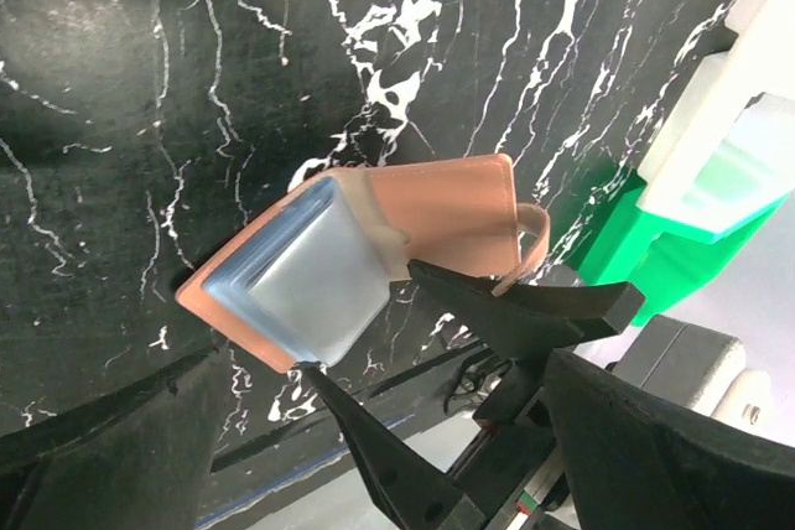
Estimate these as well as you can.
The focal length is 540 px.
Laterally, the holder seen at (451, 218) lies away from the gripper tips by 2.9 centimeters to the right.
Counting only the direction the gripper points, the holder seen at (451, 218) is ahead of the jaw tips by 10.0 centimeters.
